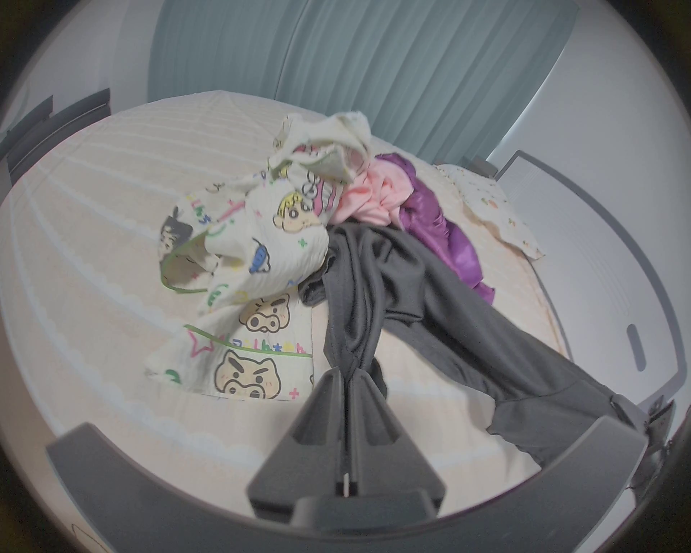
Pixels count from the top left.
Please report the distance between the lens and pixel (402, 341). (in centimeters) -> ~18.7cm
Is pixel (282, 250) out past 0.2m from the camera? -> no
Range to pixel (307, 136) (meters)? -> ~0.171m
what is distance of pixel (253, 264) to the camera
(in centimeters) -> ~11.5cm
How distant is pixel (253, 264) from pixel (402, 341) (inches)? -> ~6.4in
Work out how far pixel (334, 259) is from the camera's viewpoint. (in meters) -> ~0.178m
